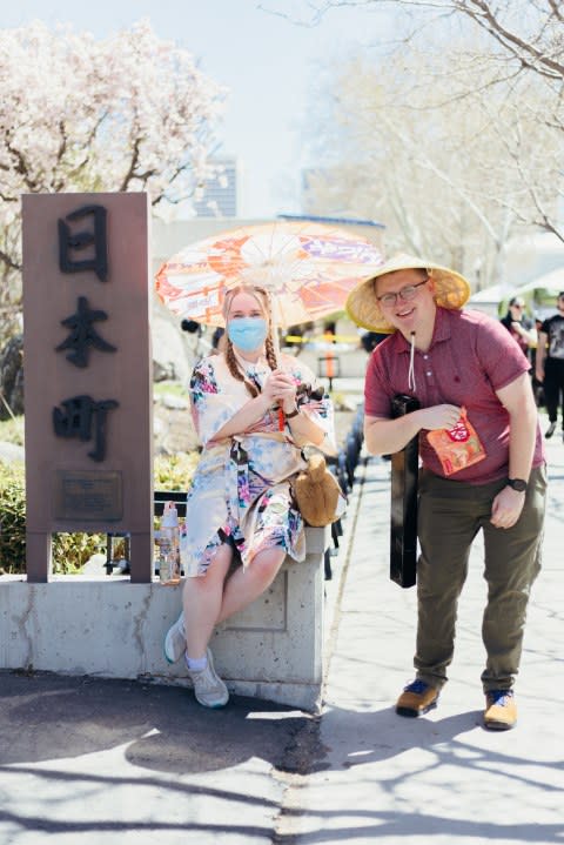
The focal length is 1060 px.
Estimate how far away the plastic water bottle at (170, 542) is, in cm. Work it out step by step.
Edge pixels: (168, 501), (169, 582)
Actual span ~ 36.2 cm
Apparent span = sqrt((169 - 168)**2 + (582 - 501)**2) = 81 px
Distance = focal length * actual span / apparent span = 1060 * 36.2 / 81 = 473.7 cm
